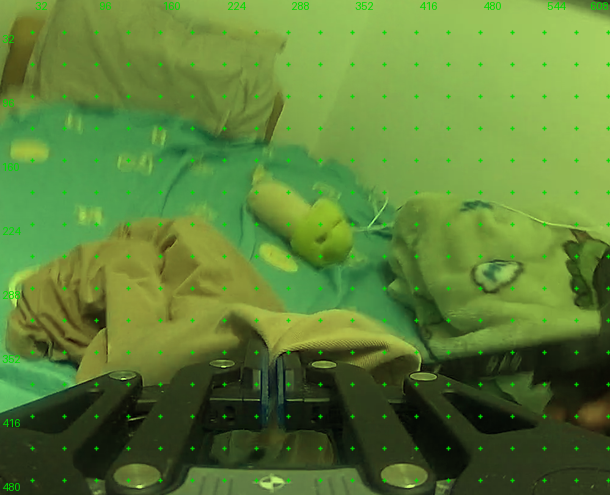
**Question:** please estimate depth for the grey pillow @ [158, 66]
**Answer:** 103.9 cm

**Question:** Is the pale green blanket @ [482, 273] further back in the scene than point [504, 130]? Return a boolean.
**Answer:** false

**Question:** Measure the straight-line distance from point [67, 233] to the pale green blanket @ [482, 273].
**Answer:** 54.9 cm

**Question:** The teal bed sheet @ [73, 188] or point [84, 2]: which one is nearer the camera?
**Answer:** the teal bed sheet @ [73, 188]

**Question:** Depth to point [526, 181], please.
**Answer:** 101.4 cm

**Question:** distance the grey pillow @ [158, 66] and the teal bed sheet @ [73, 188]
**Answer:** 55.5 cm

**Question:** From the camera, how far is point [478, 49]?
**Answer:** 112.6 cm

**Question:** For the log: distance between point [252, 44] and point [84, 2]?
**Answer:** 51.1 cm

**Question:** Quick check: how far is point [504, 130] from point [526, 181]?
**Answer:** 15.0 cm

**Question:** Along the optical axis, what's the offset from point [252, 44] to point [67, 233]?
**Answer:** -71.3 cm

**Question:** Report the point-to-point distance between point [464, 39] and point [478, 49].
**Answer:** 5.9 cm

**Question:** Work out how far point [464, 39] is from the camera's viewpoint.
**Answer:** 116.0 cm

